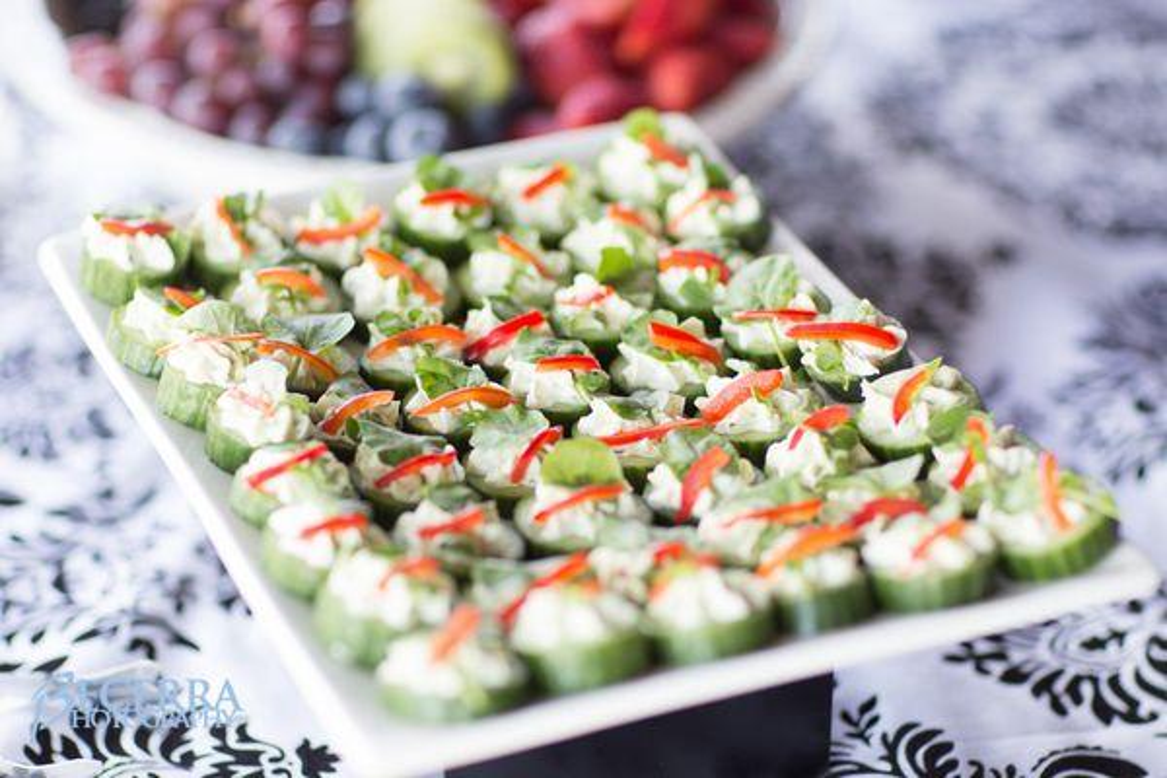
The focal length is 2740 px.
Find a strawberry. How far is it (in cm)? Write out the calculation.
Pixel: (598, 100)
Endpoints: (555, 115), (640, 88)
Span in the image = sqrt((640 - 555)**2 + (115 - 88)**2) = 89 px
True span ~ 3.9 cm
Distance from the camera = focal length * true span / span in the image = 2740 * 3.9 / 89 = 120.1 cm
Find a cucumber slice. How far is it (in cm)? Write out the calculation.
Pixel: (590, 664)
Endpoints: (533, 673), (648, 652)
Span in the image = sqrt((648 - 533)**2 + (673 - 652)**2) = 117 px
True span ~ 3.3 cm
Distance from the camera = focal length * true span / span in the image = 2740 * 3.3 / 117 = 77.3 cm
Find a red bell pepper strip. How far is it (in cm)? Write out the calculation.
Pixel: (845, 333)
Endpoints: (786, 329), (897, 339)
Span in the image = sqrt((897 - 786)**2 + (339 - 329)**2) = 111 px
True span ~ 3.7 cm
Distance from the camera = focal length * true span / span in the image = 2740 * 3.7 / 111 = 91.3 cm
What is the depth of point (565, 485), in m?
0.858
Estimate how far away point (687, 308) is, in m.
0.969
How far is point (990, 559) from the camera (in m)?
0.822
